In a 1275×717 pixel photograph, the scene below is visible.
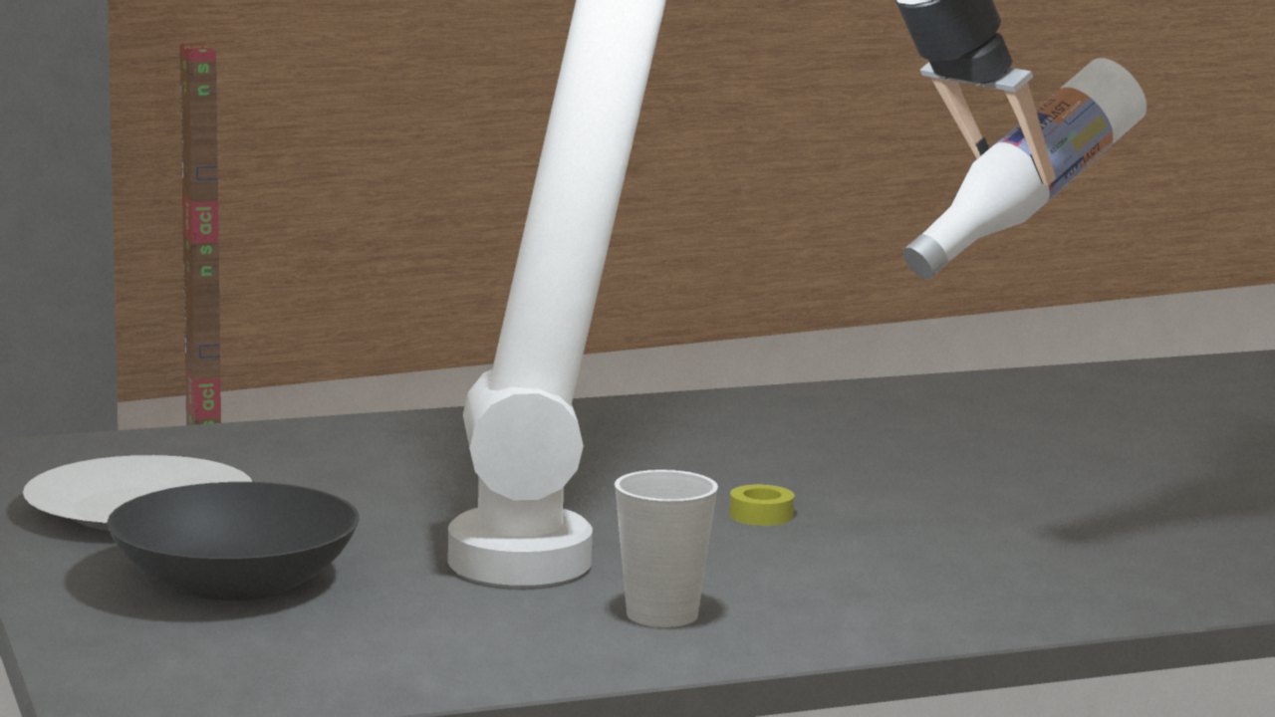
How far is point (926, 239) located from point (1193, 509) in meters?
0.432

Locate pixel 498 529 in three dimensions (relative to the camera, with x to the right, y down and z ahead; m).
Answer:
(-0.107, 0.132, 2.041)

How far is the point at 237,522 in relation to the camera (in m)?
2.092

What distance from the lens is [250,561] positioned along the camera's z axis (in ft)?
6.323

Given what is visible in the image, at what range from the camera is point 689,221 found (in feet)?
20.878

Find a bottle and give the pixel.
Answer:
[1013,171]

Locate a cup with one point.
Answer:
(664, 544)

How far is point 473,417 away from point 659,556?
191 millimetres

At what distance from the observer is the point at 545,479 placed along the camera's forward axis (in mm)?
2015

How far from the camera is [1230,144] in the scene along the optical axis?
7083 mm

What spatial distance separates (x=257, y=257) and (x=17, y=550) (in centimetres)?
382.2

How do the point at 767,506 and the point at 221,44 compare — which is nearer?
the point at 767,506

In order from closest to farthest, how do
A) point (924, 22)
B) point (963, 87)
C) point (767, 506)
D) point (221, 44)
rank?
1. point (924, 22)
2. point (767, 506)
3. point (221, 44)
4. point (963, 87)

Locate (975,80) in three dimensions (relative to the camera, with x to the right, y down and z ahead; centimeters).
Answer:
(25.2, -20.7, 197.3)

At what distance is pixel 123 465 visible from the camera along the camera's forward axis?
225.8 cm

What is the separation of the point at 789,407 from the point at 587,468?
29.0 centimetres

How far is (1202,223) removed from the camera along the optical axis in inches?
279.62

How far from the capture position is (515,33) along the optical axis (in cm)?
603.4
